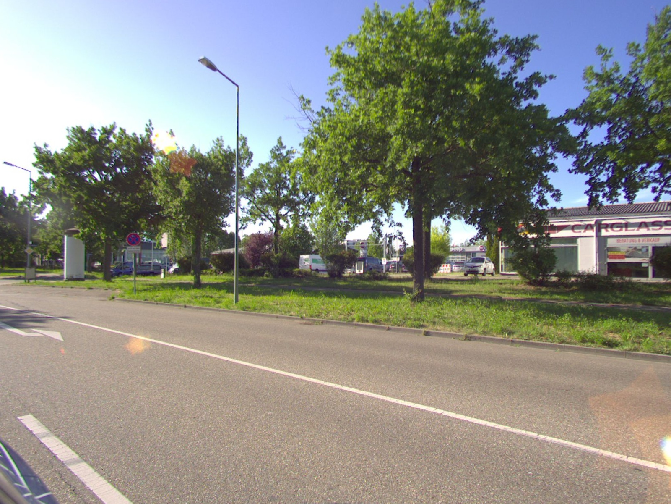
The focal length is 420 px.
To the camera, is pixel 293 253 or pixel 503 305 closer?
pixel 503 305

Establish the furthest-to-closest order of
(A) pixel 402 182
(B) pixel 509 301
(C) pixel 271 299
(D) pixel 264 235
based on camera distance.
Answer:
1. (D) pixel 264 235
2. (C) pixel 271 299
3. (B) pixel 509 301
4. (A) pixel 402 182

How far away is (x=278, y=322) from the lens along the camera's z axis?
12.2 meters

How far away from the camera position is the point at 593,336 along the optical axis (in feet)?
26.9

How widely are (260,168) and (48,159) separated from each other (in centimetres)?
1277

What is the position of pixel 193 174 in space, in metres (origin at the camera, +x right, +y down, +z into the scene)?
(-7.08, -3.77, 21.03)

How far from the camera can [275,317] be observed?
42.7ft

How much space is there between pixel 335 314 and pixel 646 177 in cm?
1219

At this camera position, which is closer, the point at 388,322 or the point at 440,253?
the point at 388,322

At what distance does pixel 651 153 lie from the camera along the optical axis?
549 inches

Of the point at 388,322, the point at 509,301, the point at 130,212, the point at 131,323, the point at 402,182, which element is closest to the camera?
the point at 388,322

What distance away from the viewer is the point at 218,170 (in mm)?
21223

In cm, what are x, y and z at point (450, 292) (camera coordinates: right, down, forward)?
(529, 183, 1919)

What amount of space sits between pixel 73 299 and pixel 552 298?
22.2m

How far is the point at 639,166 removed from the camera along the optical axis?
1518cm

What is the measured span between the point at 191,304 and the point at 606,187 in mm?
18102

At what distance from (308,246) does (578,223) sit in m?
38.6

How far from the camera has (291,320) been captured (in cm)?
1259

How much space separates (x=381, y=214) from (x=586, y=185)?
30.2 feet

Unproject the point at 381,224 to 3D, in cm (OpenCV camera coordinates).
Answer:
(200, -116, 1793)

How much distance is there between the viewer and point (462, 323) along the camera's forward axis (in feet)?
33.4

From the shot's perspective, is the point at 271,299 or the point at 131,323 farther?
the point at 271,299

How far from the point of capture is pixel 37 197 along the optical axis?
26.1 meters
